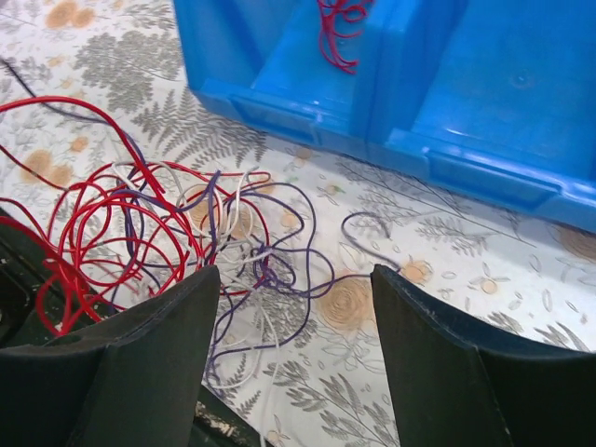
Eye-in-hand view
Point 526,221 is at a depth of 0.250m.
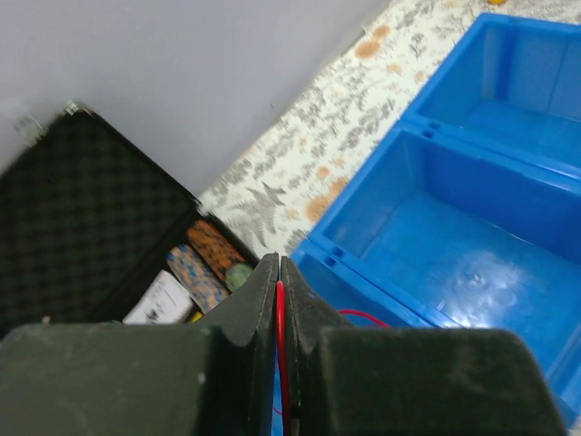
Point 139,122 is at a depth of 0.472m.
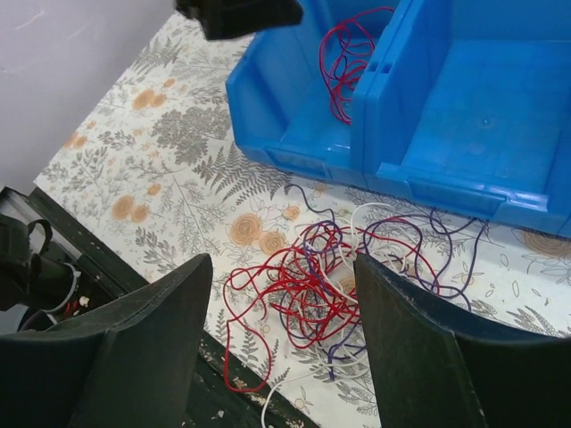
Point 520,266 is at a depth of 0.283m.
